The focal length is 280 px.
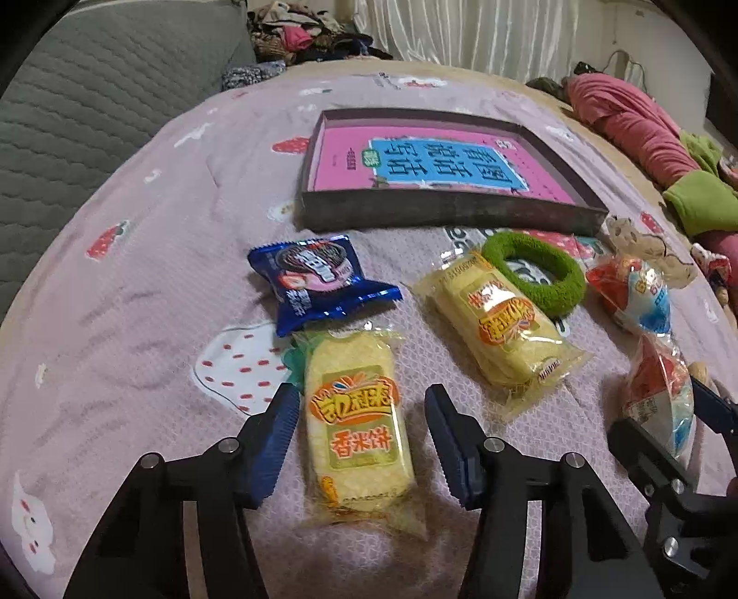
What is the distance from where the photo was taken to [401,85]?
1.647 ft

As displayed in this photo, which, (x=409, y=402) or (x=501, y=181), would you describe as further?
(x=501, y=181)

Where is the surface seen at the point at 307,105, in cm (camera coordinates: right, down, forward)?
(-10.1, -37.3, 39.6)

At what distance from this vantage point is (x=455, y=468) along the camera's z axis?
7.4 centimetres

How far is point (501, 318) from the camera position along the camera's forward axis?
5.07 inches

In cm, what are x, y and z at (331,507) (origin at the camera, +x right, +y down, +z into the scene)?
(-1.2, 7.2, 8.9)

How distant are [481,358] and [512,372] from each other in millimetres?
18

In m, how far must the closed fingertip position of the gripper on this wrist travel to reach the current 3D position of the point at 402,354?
0.030

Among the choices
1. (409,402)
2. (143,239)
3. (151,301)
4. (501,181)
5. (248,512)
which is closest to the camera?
(248,512)

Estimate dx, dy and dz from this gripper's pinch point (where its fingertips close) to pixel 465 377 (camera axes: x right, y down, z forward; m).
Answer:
(0.052, -0.003, 0.008)

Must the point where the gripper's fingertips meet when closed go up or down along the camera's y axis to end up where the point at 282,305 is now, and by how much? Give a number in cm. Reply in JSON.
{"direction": "up", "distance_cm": 4.0}

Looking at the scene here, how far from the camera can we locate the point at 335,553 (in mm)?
88

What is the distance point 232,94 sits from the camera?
549 millimetres

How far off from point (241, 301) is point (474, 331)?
0.137 meters

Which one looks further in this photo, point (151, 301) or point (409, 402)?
point (151, 301)

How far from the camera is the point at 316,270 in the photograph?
0.154m

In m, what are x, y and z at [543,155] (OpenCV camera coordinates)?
(0.248, -0.223, 0.292)

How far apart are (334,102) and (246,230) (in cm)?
36.0

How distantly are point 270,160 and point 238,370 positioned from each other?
261 millimetres

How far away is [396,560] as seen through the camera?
8.5cm

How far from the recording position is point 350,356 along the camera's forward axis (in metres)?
0.123

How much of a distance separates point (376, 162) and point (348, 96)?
299mm

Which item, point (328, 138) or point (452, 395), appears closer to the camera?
point (452, 395)

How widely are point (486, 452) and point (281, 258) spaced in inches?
5.74

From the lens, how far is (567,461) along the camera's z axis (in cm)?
6.1

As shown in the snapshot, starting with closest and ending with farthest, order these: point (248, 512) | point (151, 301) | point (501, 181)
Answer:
point (248, 512) < point (151, 301) < point (501, 181)

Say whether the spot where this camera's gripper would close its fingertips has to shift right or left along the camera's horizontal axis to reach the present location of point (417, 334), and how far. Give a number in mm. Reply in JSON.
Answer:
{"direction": "right", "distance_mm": 29}
